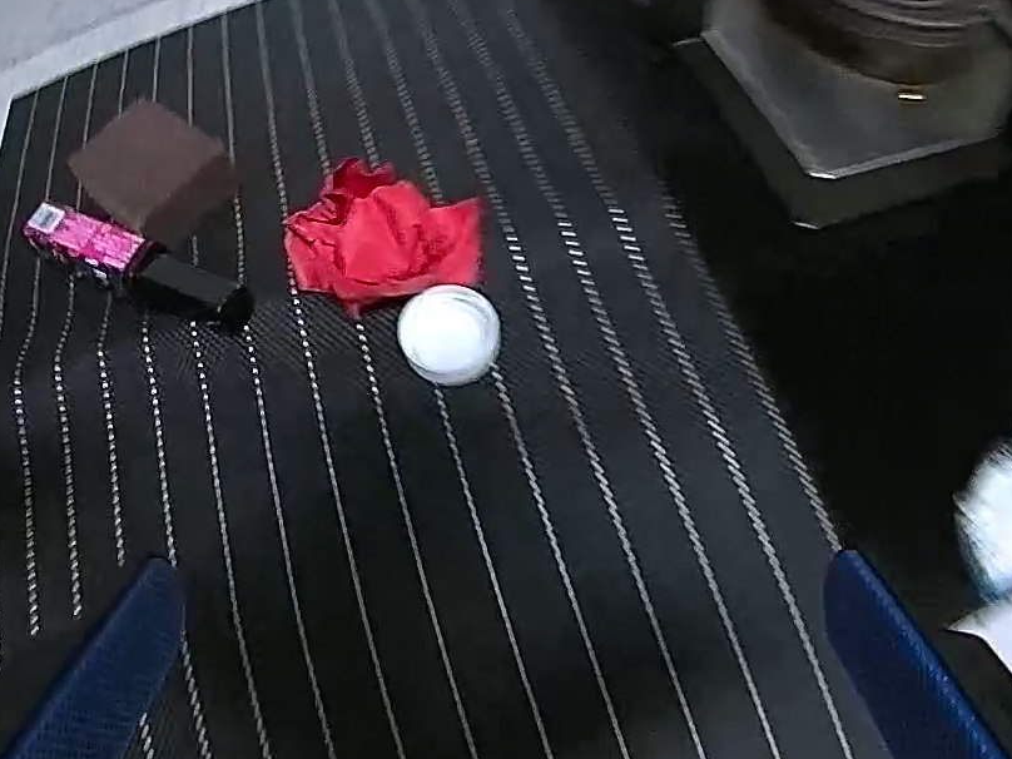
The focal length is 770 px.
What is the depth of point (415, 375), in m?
0.258
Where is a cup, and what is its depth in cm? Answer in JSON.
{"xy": [450, 332], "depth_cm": 25.1}
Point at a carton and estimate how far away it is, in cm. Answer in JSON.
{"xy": [130, 249], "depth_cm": 26.8}
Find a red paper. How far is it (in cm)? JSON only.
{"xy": [383, 239], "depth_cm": 23.5}
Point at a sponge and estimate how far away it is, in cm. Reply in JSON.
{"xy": [153, 167], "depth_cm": 29.0}
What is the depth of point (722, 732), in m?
0.191
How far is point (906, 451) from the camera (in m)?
0.221
